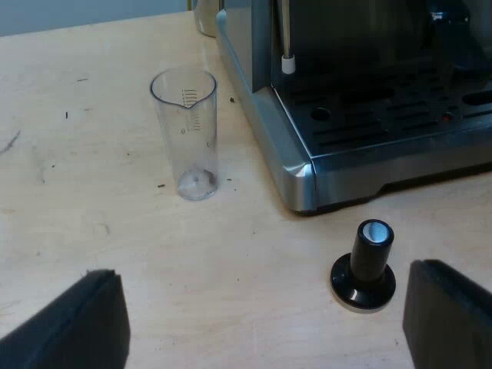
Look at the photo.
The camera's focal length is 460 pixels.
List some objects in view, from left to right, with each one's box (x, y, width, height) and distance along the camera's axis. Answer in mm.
clear plastic measuring cup: [151, 67, 67, 134]; 396 mm
silver espresso machine: [217, 0, 275, 212]; 439 mm
black coffee tamper: [330, 220, 66, 92]; 347 mm

